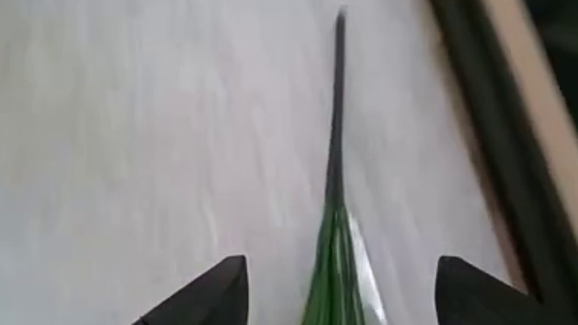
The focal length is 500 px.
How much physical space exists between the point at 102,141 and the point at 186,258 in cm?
7.8

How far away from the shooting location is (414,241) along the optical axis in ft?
0.75

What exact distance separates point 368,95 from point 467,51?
53 millimetres

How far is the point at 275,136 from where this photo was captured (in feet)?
0.83

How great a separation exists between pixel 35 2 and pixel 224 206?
0.17 m

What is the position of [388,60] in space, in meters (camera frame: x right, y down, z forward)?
(0.052, -0.053, 0.261)

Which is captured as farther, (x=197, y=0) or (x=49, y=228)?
(x=197, y=0)

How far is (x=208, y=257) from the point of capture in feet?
0.77

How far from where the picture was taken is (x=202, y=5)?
0.28m

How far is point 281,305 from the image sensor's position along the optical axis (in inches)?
8.77

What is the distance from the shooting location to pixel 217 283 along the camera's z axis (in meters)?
0.09

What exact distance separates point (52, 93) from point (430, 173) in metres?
0.20

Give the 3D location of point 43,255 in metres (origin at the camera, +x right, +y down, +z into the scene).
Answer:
(-0.121, 0.046, 0.240)

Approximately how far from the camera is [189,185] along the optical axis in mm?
247

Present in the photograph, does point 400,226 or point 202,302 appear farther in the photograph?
point 400,226

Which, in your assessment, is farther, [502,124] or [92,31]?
[92,31]

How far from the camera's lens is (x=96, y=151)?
25.7cm

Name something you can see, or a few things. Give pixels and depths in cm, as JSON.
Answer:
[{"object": "white flower sprig", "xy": [328, 324], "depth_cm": 20.9}]
